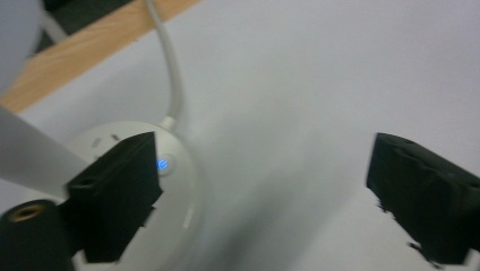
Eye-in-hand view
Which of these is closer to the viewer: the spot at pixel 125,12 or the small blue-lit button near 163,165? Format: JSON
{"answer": "small blue-lit button near 163,165"}
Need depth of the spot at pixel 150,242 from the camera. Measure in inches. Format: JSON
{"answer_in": 5.6}
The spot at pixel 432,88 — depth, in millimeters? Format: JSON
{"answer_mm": 218}
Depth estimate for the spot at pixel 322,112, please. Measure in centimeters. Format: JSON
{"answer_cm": 21.3}
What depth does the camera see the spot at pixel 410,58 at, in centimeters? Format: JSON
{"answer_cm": 23.6}
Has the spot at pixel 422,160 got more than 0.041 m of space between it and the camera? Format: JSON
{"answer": true}
